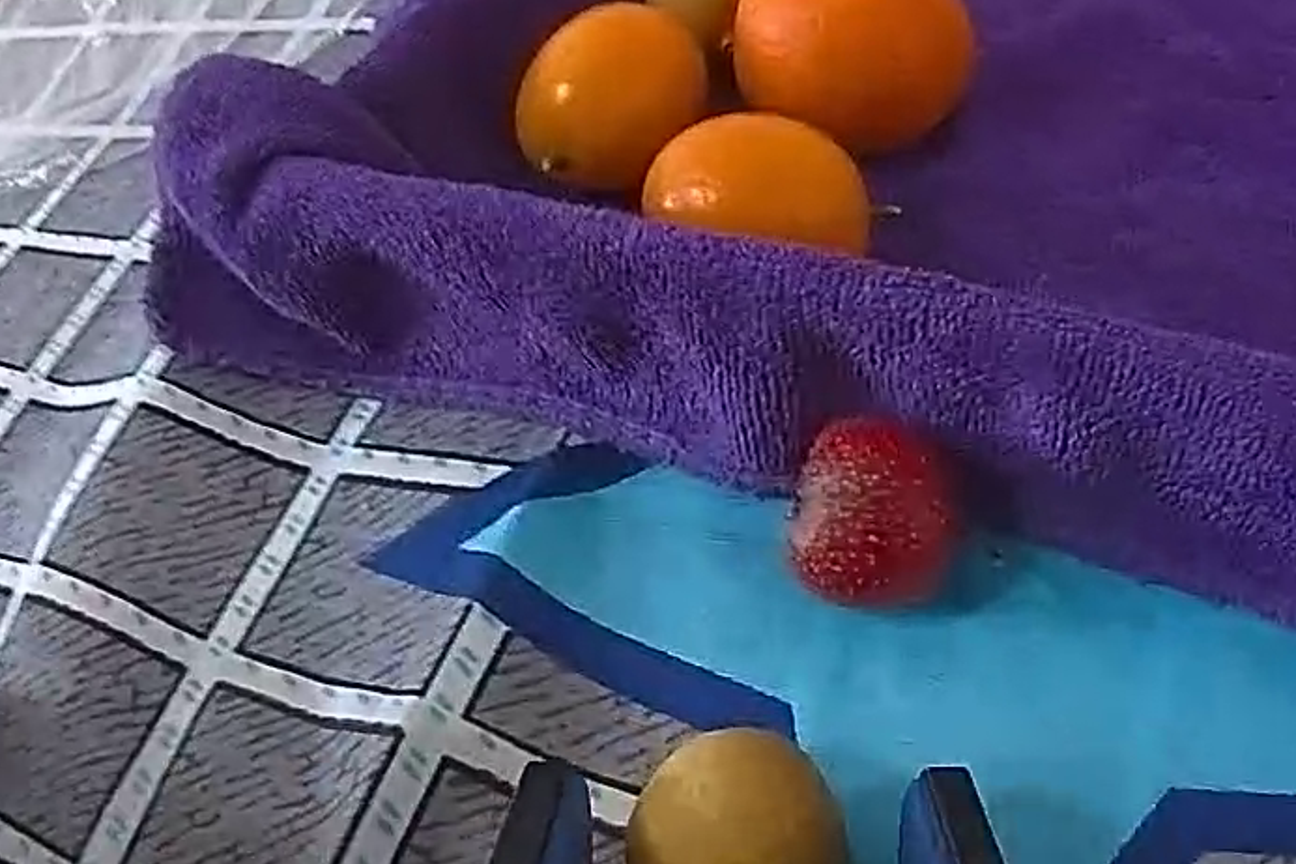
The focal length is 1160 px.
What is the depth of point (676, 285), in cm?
14.1
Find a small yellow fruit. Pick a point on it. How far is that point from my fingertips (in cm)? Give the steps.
Where the fingertips would meet: pixel (749, 825), depth ≈ 12.9 cm
Small yellow fruit: pixel (734, 840), depth ≈ 11.4 cm
Forward = object depth - fingertip depth = 11.4 - 12.9 = -1.5 cm
Right of the fingertips ≈ -0.2 cm
Down from the fingertips ≈ -0.3 cm
Straight-line distance = sqrt(forward^2 + right^2 + down^2) = sqrt((-1.5)^2 + (-0.2)^2 + (-0.3)^2) = 1.5 cm
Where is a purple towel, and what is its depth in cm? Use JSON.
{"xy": [1242, 283], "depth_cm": 16.9}
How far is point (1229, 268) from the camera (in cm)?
17.1
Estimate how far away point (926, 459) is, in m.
0.14
